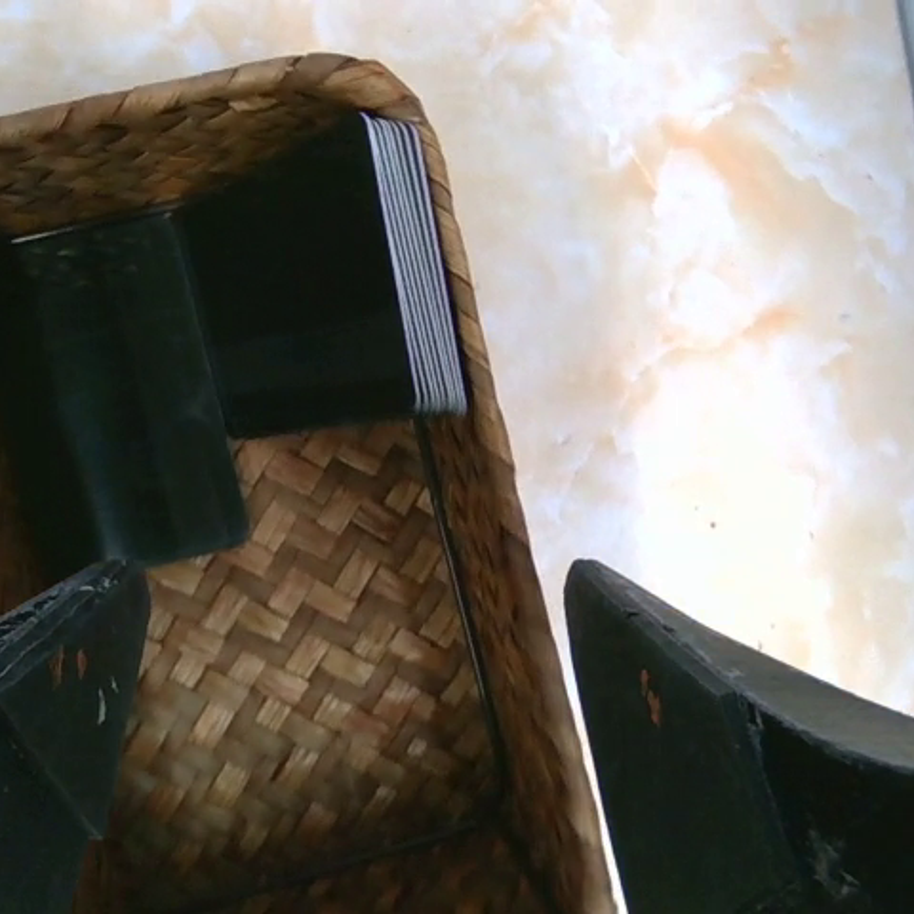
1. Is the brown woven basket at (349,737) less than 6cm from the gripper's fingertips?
nope
